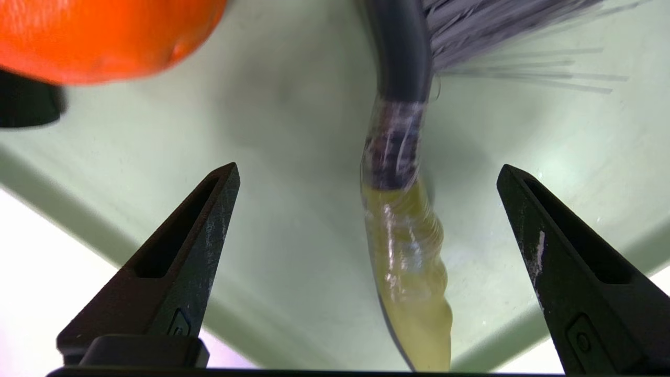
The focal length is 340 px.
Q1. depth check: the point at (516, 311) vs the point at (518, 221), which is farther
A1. The point at (516, 311) is the farther one.

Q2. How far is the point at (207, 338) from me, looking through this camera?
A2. Roughly 181 mm from the viewpoint.

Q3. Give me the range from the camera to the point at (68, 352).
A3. Estimated at 58 mm.

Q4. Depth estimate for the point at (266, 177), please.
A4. Maybe 145 mm.

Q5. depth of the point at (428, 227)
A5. It's 120 mm away.

